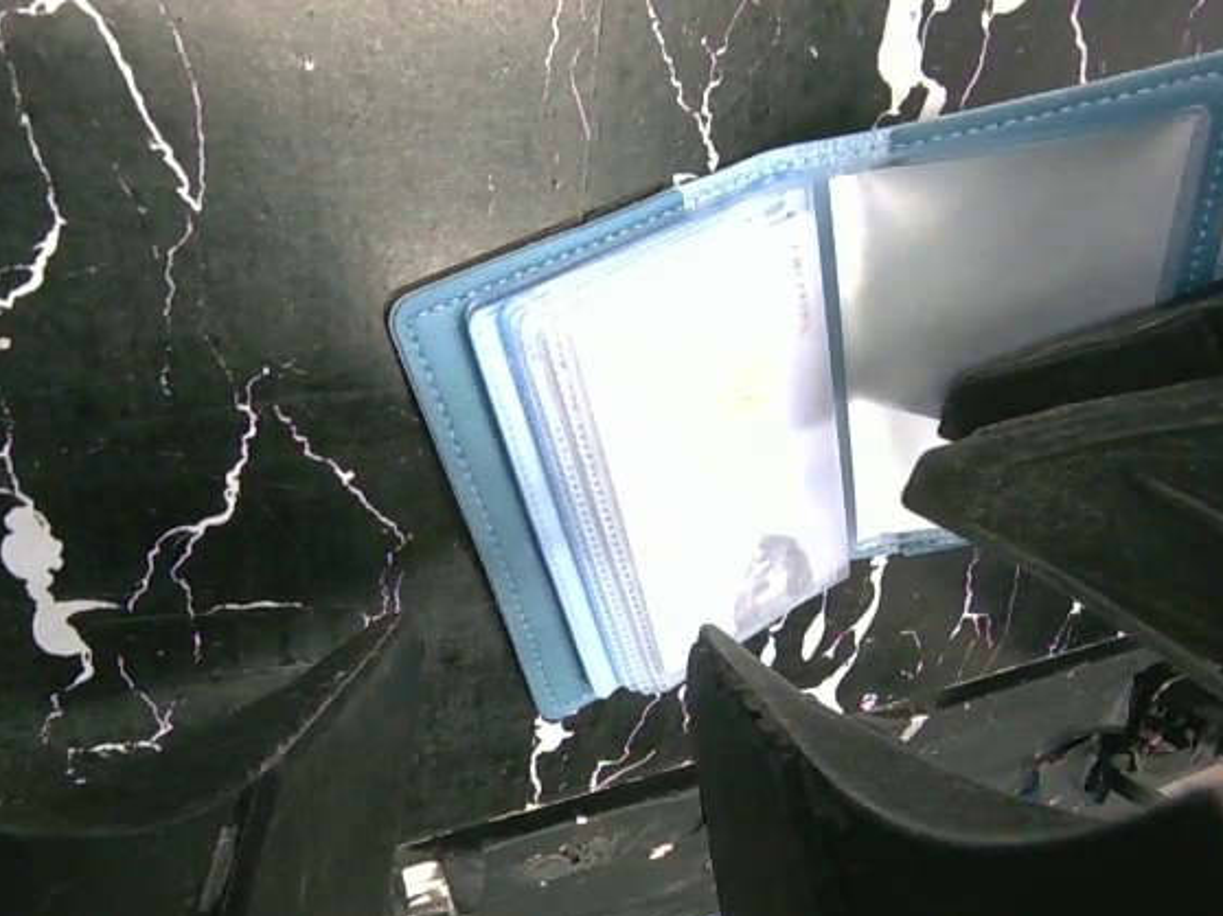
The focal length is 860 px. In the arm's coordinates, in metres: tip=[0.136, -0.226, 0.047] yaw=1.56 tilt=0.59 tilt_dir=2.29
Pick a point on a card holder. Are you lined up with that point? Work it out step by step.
Card holder: pixel (974, 235)
Where the gripper would land: (489, 567)
Gap right in the image ≈ 0.091 m
Gap up in the image ≈ 0.061 m
Image right, in the arm's axes = (cos(yaw), sin(yaw)) = (cos(1.56), sin(1.56)) = (0.011, 1.000)
Image up, in the arm's axes = (-sin(yaw), cos(yaw)) = (-1.000, 0.011)
Move = gap right × image right + gap up × image up = 0.091 × (0.011, 1.000) + 0.061 × (-1.000, 0.011) = (-0.060, 0.092) m
Goal = tip + move = (0.136, -0.226) + (-0.060, 0.092) = (0.076, -0.134) m
Distance to move = √((-0.060)² + 0.092²) = 0.110 m
Lined up (within 0.02 m)? 0.110 ≥ 0.02, so no
